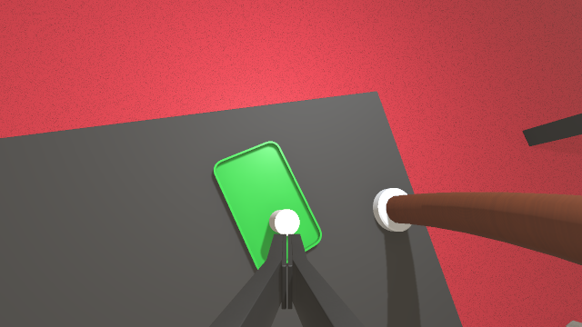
I'd like the distance from the camera to the tray seen at (263, 193). In centimetres, please. Reply in plain English. -> About 39.6 cm.
Which is further into the scene, the surface at (68, 127) or the cylinder seen at (284, 222)? Reply in plain English. -> The surface at (68, 127), I'd say.
What distance is the surface at (261, 98) from the camera at, in centimetres? Reply in plain English. -> I'd estimate 117.4 cm.
Quick one: depth of the surface at (80, 50), in centimetres? Reply in plain English. -> Looks like 99.9 cm.
What depth would a depth sensor at the camera report for the surface at (417, 62), in centimetres? Reply in plain English. -> Around 155.3 cm.
What's the distance to the surface at (42, 33) from the camera position, in centimetres? Reply in plain English. -> About 97.6 cm.
Estimate how far from the lens the surface at (484, 97) is. In centimetres, please. Reply in plain English. -> Estimated at 164.6 cm.
